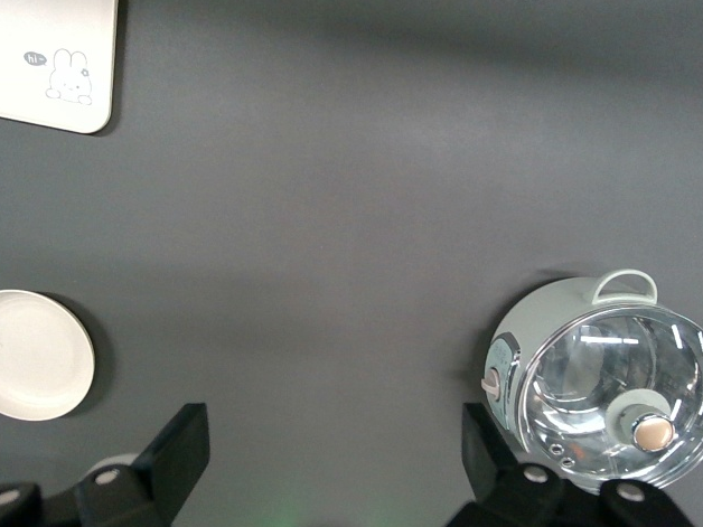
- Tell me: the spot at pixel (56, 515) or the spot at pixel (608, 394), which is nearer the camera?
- the spot at pixel (56, 515)
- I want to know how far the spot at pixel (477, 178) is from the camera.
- around 57.4 centimetres
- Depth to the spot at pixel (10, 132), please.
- around 57.4 centimetres
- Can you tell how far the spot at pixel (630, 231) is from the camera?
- around 58.4 centimetres
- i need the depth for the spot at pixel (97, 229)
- around 59.9 centimetres
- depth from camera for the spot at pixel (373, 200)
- around 58.3 centimetres
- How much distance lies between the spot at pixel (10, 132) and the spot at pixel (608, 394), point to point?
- around 87.7 centimetres
